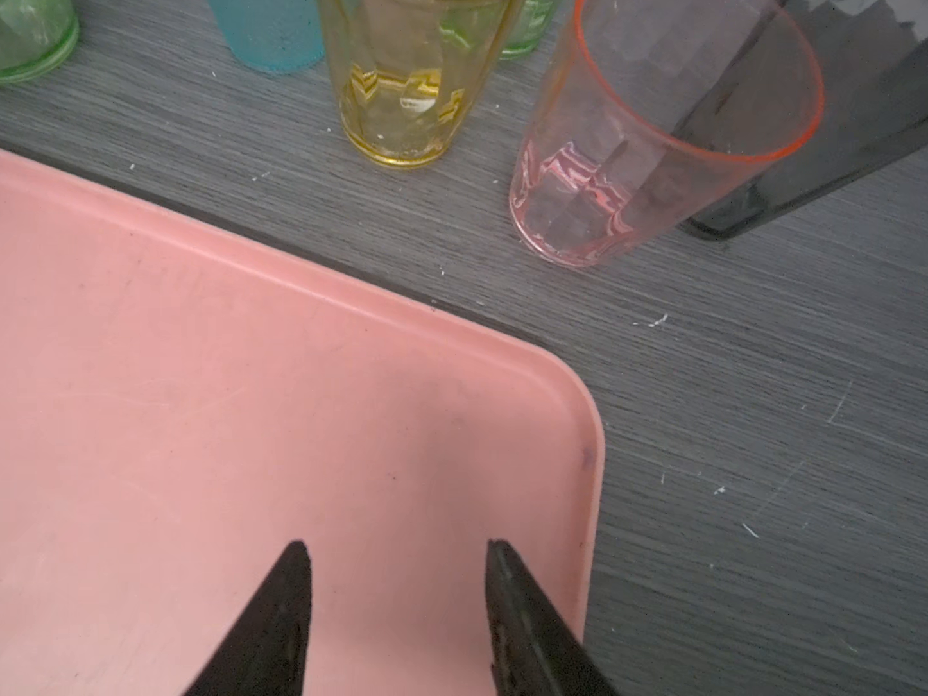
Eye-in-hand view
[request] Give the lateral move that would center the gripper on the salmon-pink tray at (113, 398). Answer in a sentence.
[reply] Centering the tool tip on the salmon-pink tray calls for a sideways translation of 110 mm left.
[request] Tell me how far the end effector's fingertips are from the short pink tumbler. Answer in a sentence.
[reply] The gap between the jaw tips and the short pink tumbler is about 198 mm.
